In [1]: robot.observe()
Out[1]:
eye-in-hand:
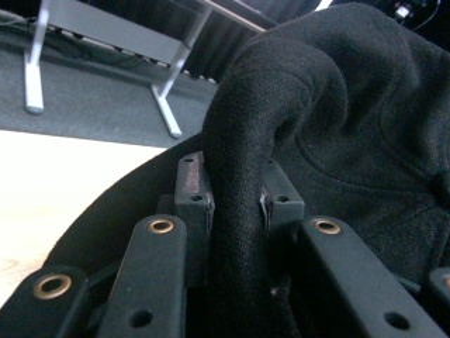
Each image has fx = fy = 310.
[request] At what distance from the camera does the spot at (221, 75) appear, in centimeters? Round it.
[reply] That's 255 cm.
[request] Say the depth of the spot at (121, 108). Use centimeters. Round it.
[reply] 163 cm or so.
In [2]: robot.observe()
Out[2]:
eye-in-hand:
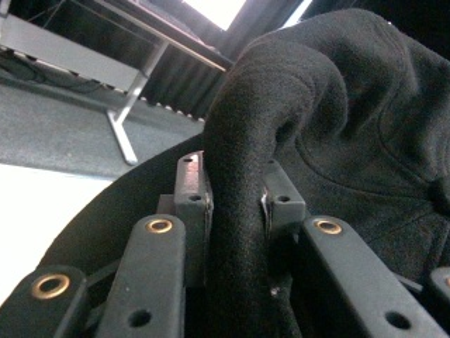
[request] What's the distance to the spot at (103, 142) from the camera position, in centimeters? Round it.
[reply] About 167 cm.
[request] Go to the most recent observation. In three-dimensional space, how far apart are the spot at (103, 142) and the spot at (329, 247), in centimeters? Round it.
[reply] Roughly 176 cm in a straight line.
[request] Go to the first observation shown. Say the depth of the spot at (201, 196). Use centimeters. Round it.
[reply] Close to 8 cm.
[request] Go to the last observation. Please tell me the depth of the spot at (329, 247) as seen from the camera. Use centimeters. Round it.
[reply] Around 7 cm.
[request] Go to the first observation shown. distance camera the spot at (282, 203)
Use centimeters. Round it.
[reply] Looks like 8 cm.
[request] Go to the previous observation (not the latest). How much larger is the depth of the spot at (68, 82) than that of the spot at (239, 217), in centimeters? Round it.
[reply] I'd say 146 cm.
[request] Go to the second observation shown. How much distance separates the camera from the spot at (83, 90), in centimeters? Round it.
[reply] 196 cm.
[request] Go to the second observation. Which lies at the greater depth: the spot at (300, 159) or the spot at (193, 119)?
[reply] I'd go with the spot at (193, 119).
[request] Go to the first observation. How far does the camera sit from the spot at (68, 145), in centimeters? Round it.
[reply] About 43 cm.
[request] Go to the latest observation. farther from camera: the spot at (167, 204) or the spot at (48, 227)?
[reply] The spot at (48, 227) is more distant.
